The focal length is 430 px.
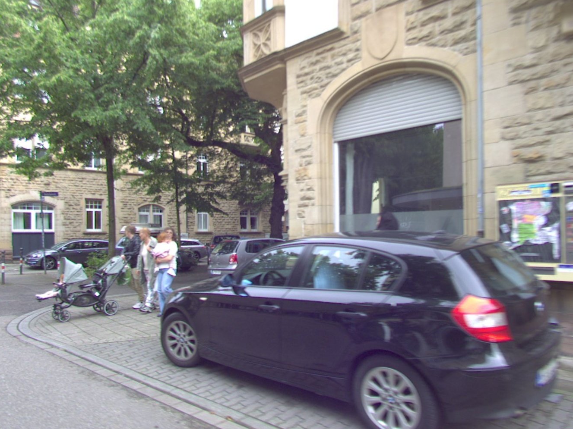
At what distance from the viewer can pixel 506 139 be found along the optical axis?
5071mm

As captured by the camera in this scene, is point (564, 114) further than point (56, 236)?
No

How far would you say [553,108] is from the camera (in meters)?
4.83

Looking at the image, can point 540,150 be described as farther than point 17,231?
No

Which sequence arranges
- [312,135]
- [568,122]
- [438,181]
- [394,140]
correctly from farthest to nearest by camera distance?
[438,181], [394,140], [312,135], [568,122]

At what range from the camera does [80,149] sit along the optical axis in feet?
49.8

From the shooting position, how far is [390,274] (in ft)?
13.8

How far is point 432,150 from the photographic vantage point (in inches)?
431

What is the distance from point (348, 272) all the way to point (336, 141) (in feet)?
13.0

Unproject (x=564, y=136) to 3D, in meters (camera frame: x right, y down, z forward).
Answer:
(2.98, -0.82, 4.68)

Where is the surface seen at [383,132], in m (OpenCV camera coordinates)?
(1.50, -1.23, 6.71)

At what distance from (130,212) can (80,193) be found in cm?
310

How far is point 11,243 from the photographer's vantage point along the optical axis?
23.6 meters

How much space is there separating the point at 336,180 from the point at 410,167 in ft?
17.8

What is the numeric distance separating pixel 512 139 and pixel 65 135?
14.8m

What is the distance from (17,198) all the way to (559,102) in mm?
26127

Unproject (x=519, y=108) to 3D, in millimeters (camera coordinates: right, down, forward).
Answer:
(2673, -1185, 5011)

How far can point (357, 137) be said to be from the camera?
279 inches

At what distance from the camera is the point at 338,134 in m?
7.32

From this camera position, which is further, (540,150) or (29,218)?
(29,218)

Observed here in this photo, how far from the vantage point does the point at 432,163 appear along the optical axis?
11418mm

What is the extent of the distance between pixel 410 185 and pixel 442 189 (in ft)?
2.73

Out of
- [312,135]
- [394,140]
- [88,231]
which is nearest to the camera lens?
[312,135]
